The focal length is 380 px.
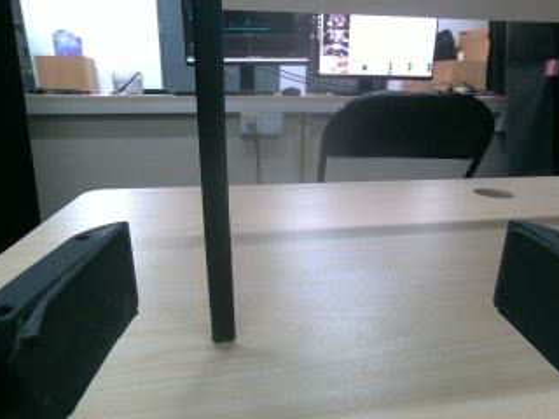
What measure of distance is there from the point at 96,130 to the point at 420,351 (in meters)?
1.499

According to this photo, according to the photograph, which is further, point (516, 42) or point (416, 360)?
point (516, 42)

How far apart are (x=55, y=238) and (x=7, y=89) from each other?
3.269 ft

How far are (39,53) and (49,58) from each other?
1.077 feet

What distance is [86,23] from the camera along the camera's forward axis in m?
3.905

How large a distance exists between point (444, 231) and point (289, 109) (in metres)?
1.225

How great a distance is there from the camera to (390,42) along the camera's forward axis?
1.778 meters

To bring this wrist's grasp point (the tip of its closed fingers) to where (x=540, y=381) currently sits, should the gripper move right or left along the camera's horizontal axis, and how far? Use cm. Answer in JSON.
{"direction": "right", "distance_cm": 11.9}

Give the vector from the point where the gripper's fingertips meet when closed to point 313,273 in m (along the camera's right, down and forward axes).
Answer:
(0.017, 0.042, 0.179)

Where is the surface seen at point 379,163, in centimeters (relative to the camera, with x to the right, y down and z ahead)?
(42.3, -19.5, 160.3)

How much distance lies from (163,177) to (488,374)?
1.471 m

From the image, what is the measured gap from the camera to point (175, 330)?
8.72 inches

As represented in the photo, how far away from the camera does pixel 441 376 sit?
188 millimetres

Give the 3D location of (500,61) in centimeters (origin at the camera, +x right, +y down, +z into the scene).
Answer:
(98.0, -65.5, 167.2)

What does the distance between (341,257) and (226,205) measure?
6.26 inches

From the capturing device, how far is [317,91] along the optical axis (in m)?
1.929

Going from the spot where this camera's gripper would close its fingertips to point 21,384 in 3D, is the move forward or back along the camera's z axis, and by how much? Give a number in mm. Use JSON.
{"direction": "back", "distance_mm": 58}

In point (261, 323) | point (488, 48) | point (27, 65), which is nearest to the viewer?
point (261, 323)

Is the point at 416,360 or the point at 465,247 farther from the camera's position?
the point at 465,247

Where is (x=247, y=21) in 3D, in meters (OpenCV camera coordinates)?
(-0.149, -0.857, 1.723)

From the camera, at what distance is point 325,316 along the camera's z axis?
23.7 cm

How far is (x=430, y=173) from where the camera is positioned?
165.2 centimetres

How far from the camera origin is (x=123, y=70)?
4.083 metres

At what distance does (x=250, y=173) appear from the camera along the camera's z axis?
1.576m

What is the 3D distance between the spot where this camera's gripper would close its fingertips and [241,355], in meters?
0.118

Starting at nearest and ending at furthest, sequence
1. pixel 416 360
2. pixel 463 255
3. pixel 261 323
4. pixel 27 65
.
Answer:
pixel 416 360 → pixel 261 323 → pixel 463 255 → pixel 27 65

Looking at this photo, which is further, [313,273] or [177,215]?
[177,215]
